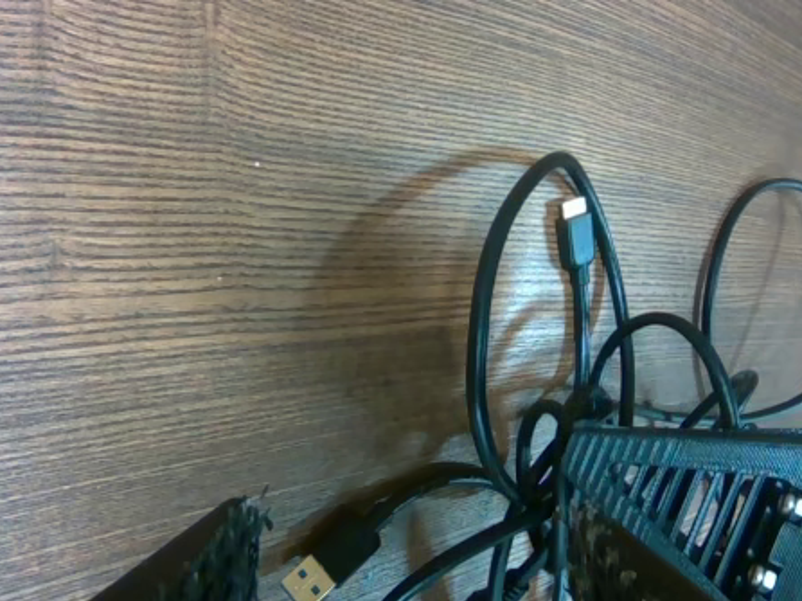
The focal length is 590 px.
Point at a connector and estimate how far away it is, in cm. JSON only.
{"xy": [346, 546], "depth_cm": 18.4}
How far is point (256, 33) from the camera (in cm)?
15.5
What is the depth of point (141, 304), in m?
0.146
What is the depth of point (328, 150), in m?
0.171
